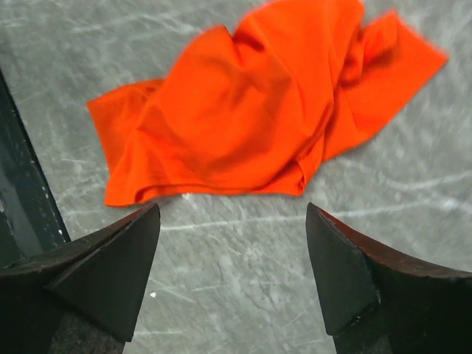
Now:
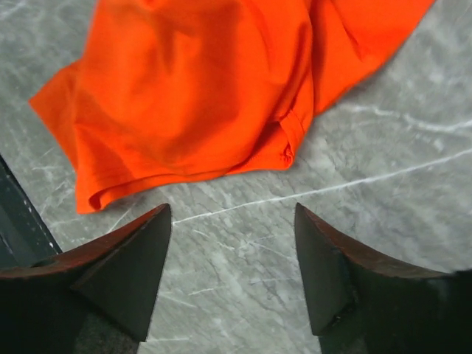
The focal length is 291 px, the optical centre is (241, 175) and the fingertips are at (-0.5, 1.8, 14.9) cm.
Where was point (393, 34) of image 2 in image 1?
[378, 121]
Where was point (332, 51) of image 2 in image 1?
[340, 123]
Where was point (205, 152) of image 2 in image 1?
[237, 172]
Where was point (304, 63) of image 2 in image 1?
[324, 126]
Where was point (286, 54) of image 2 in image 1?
[315, 117]
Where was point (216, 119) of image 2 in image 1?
[254, 150]
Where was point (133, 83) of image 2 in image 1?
[201, 111]
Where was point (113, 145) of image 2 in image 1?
[161, 153]
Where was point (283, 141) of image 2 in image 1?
[299, 175]
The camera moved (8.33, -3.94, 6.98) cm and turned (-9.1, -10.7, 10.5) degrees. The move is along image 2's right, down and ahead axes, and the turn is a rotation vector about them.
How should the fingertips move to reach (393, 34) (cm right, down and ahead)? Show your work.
In image 1: (378, 121)
Lens distortion: small
Without the rotation = (378, 121) rotated by (9.1, 10.7, -10.5) degrees = (442, 27)
Disparity in x = 442 - 393 = 49 px
Pixels from centre = 442 - 241 = 201 px
Depth = (focal length · move right - pixels from centre · move ahead) / disparity = (291 · 8.33 - 201 · 6.98) / 49 = (2424.03 - 1402.98) / 49 = 1021.05 / 49 = 20.8 cm
Right of the camera ≈ 11.0 cm
Down from the camera ≈ -10.2 cm
Offset = (right, down, depth) - fingertips = (11.0, -10.2, 20.8) - (-0.5, 1.8, 14.9) = (11.5, -12.0, 5.9) cm
If I closed now, would that point be between the fingertips? no
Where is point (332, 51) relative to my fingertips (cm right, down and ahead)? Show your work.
In image 1: (340, 123)
Lens distortion: small
Without the rotation = (340, 123) rotated by (9.1, 10.7, -10.5) degrees = (395, 41)
Disparity in x = 395 - 332 = 63 px
Pixels from centre = 395 - 241 = 154 px
Depth = (focal length · move right - pixels from centre · move ahead) / disparity = (291 · 8.33 - 154 · 6.98) / 63 = (2424.03 - 1074.92) / 63 = 1349.11 / 63 = 21.4 cm
Right of the camera = (x - centre x) · depth / focal length = (332 - 241) · 21.4 / 291 = 6.7 cm
Down from the camera = (y - centre y) · depth / focal length = (51 - 175) · 21.4 / 291 = -9.1 cm
Offset = (right, down, depth) - fingertips = (6.7, -9.1, 21.4) - (-0.5, 1.8, 14.9) = (7.2, -10.9, 6.5) cm
If I closed now, would that point be between the fingertips? no
